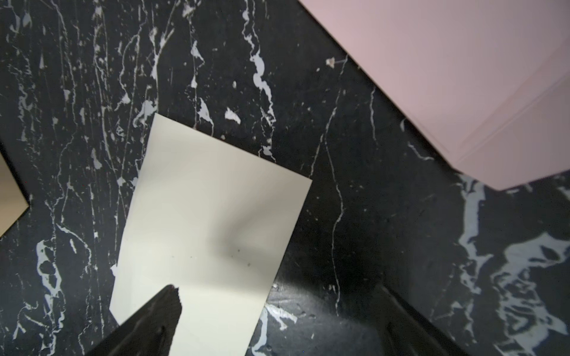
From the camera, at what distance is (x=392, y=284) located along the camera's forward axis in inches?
4.10

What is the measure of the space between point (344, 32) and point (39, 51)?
0.718ft

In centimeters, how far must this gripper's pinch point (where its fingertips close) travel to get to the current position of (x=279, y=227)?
3.2

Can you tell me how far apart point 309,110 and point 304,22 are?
0.043 meters

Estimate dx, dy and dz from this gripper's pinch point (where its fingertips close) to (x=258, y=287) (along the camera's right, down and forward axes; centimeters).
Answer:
(-1.2, 1.0, 2.5)

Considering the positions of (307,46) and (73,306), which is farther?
(73,306)

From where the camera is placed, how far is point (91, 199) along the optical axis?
14.6cm

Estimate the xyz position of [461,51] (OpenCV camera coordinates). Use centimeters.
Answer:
(8.4, -5.5, 9.1)

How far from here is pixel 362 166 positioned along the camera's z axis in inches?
4.10

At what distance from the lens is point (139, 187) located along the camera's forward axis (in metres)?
0.136

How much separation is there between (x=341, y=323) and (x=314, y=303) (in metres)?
0.017

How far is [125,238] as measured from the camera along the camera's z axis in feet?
0.462

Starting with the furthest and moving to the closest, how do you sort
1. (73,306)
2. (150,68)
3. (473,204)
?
1. (73,306)
2. (150,68)
3. (473,204)

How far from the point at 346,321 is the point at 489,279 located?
7.1 cm

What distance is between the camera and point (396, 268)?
0.103 meters

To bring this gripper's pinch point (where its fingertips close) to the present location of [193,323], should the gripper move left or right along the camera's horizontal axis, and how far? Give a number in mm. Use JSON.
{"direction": "left", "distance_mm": 56}

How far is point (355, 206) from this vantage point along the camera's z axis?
4.17 inches

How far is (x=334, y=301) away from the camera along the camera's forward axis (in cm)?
11.1

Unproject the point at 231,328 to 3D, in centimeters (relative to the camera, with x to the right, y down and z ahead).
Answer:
(-2.9, 8.8, 12.6)

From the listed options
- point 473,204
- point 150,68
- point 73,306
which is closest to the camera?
point 473,204

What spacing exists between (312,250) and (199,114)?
101mm

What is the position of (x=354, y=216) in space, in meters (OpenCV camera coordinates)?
(0.042, 0.018, 0.106)

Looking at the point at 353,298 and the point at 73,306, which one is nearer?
the point at 353,298

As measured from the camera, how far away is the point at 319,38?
105mm

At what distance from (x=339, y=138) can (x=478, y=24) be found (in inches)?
2.92

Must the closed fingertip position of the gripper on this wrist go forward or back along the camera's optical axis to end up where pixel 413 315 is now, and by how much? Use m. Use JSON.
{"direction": "back", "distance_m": 0.026}
